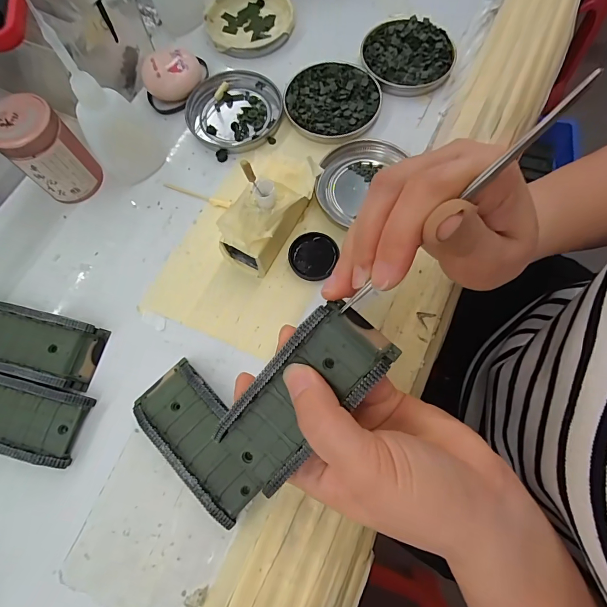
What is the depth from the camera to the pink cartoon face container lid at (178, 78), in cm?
31.6
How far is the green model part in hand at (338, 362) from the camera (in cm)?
18.1
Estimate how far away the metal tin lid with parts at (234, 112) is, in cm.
31.3
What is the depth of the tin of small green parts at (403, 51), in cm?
32.0
